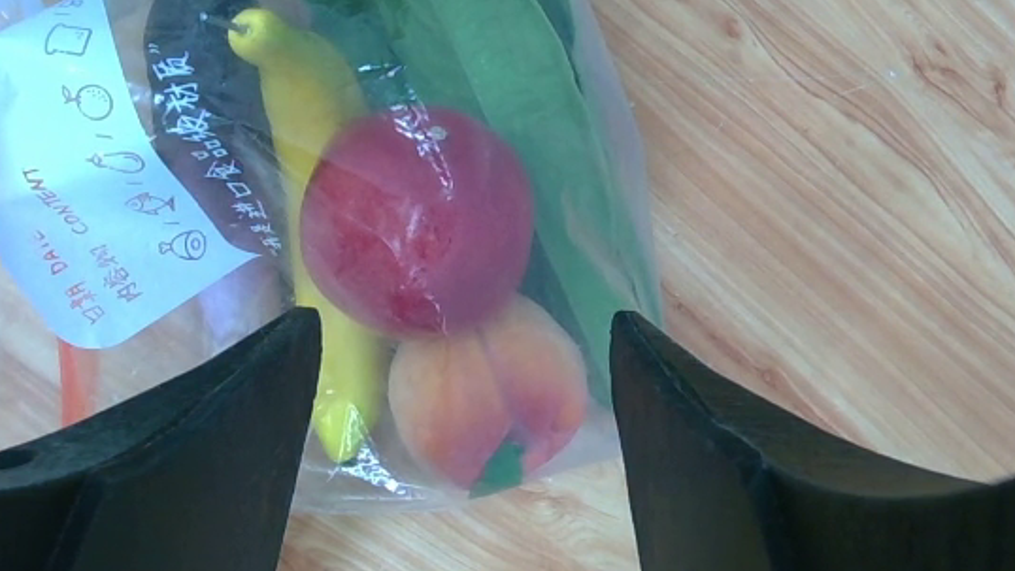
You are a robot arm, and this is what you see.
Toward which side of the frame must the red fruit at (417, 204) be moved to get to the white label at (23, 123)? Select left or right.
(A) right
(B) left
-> (B)
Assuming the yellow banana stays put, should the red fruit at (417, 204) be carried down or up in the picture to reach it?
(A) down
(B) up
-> (B)
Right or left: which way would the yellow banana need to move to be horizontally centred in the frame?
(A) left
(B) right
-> (B)
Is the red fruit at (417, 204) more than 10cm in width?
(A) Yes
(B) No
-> (B)
